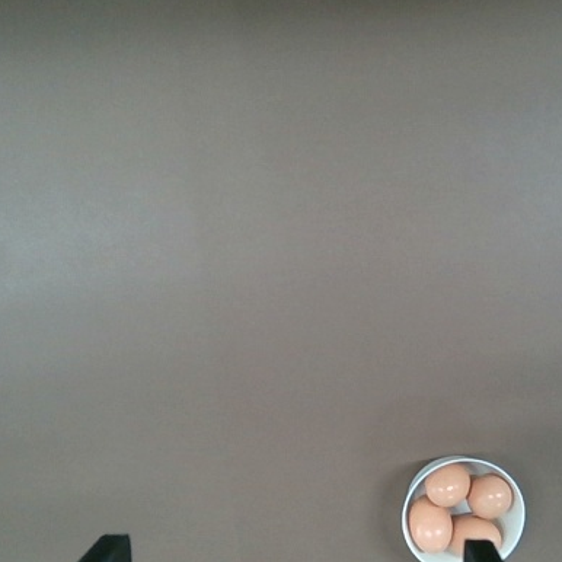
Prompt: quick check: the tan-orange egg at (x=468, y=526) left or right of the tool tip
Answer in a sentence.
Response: Relative to my fingers, the tan-orange egg at (x=468, y=526) is on my right.

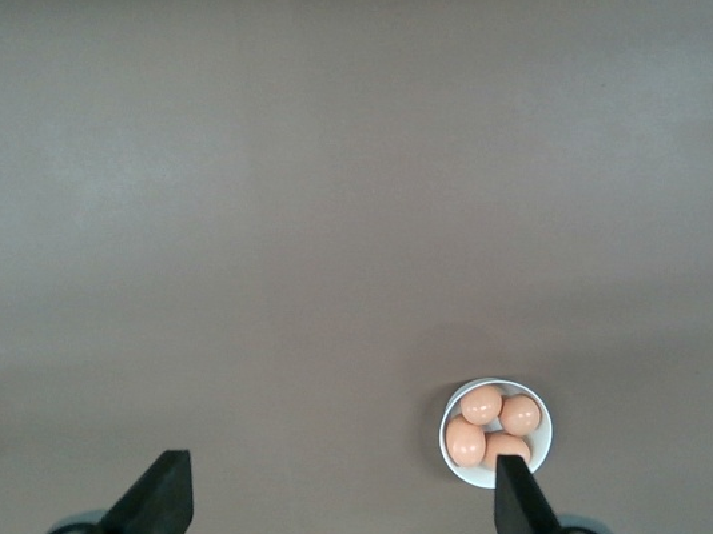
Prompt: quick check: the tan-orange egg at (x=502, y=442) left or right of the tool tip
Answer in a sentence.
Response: Relative to my fingers, the tan-orange egg at (x=502, y=442) is on my right.

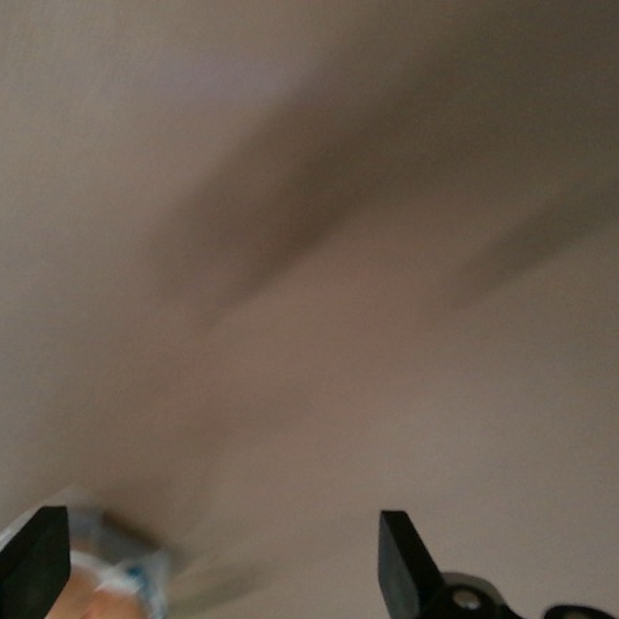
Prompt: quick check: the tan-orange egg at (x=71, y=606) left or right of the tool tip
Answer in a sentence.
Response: Relative to my fingers, the tan-orange egg at (x=71, y=606) is on my left.

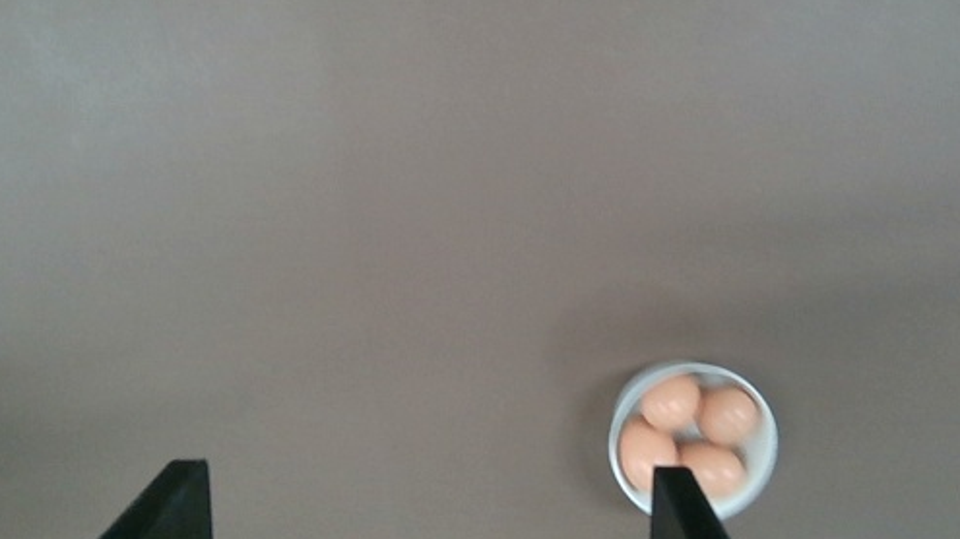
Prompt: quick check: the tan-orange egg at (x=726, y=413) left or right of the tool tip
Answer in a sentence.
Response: Relative to my fingers, the tan-orange egg at (x=726, y=413) is on my right.

